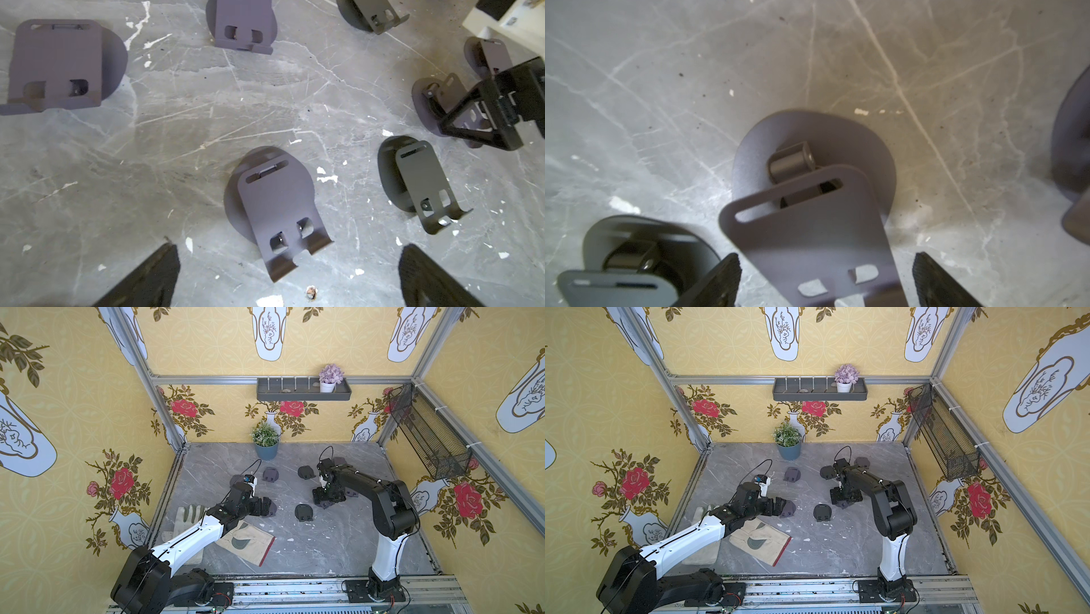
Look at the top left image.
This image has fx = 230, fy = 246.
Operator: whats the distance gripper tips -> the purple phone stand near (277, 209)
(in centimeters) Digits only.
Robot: 10.3
